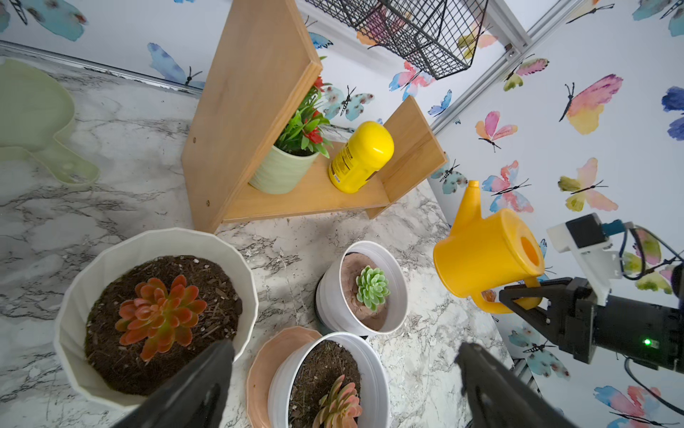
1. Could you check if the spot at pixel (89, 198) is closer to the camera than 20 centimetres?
no
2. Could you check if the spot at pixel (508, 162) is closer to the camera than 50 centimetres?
no
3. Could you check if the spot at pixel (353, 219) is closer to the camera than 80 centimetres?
yes
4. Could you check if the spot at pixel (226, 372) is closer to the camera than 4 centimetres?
no
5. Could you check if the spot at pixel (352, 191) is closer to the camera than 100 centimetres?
yes
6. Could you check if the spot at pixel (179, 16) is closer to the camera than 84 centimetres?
yes
